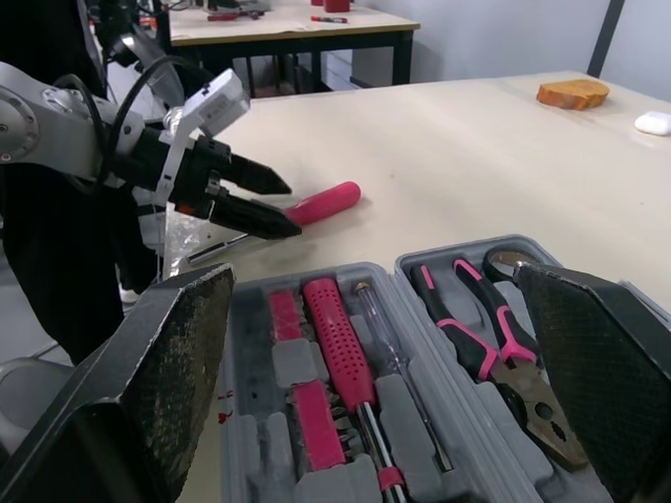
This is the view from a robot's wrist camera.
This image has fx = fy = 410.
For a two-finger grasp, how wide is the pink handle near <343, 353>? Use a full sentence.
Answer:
A grasp on the pink handle near <343, 353> requires a jaw opening of about 0.022 meters.
